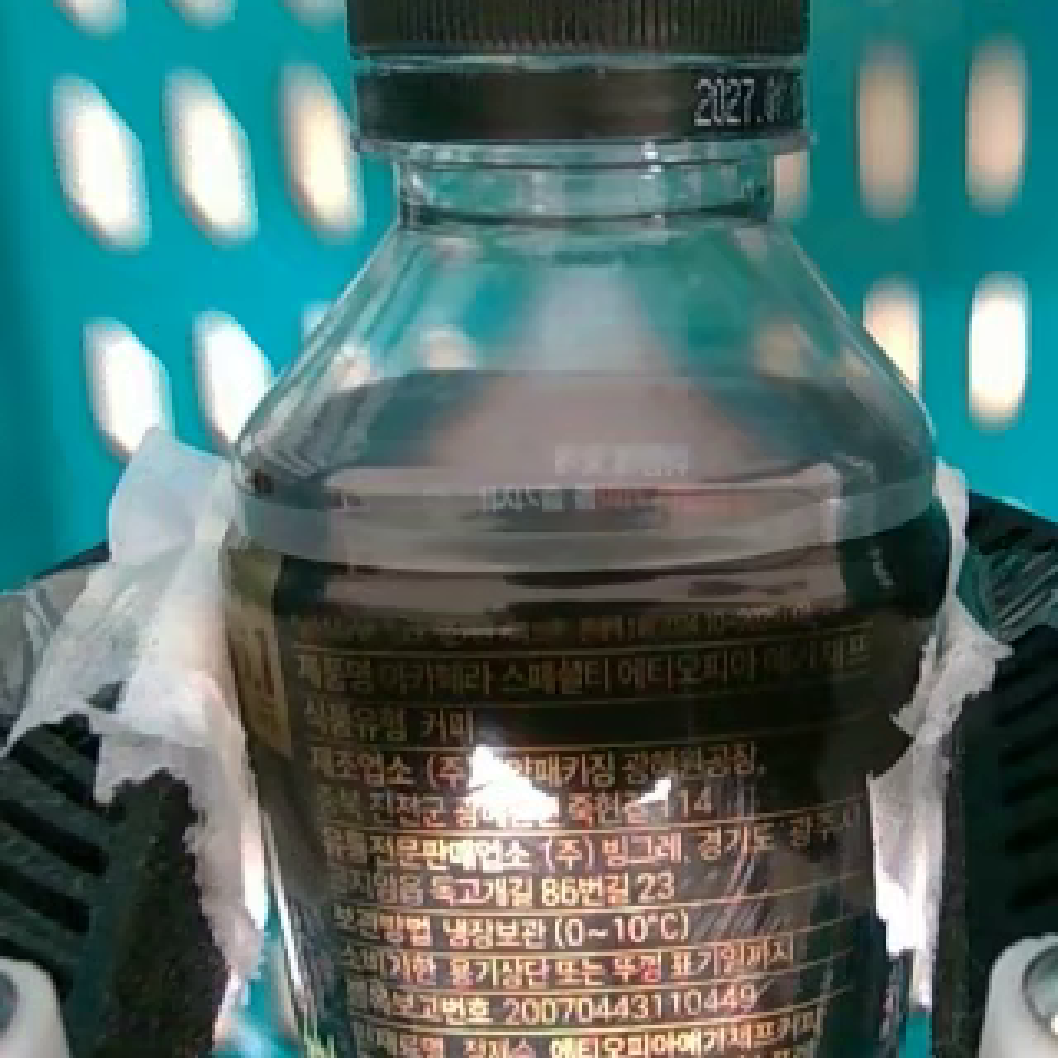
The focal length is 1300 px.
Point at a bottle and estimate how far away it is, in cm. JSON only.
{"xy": [590, 550], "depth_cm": 9.0}
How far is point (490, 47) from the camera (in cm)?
9.1
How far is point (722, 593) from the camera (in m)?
0.091
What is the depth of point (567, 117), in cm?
9.3
